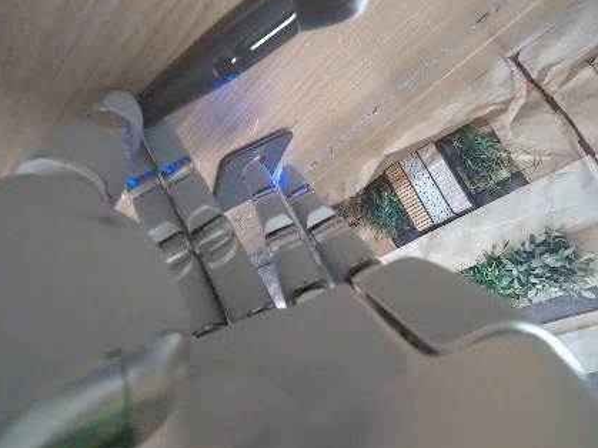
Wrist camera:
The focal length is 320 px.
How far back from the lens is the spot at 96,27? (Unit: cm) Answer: 9.2 cm or so.
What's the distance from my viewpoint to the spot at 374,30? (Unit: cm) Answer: 21.2 cm.
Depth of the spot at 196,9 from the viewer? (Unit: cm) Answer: I'd say 11.1 cm.
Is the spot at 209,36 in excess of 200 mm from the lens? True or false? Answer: false
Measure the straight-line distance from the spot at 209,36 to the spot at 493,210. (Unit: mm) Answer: That's roughly 558 mm.
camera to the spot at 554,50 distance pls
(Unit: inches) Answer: Approximately 21.2 in.
